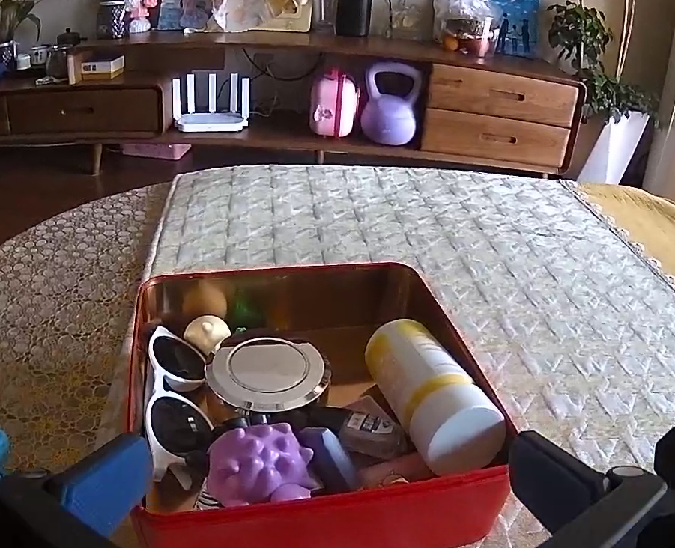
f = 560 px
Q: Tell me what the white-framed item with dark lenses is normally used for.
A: It is normally worn to shield the eyes from bright sunlight.
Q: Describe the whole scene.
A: An open red box holding assorted small items sits on a table with a pale quilted covering, between two dark gripper jaws. Behind it is a low wooden cabinet with drawers, holding a white router and various other items. A potted plant stands in a white planter on the right.
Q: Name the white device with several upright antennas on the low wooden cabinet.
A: A Wi-Fi router
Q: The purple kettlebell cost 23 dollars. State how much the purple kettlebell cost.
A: 23 dollars
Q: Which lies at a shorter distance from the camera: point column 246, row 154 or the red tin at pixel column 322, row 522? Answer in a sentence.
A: Of point column 246, row 154 and the red tin at pixel column 322, row 522, the one in front from the camera's view is the red tin at pixel column 322, row 522.
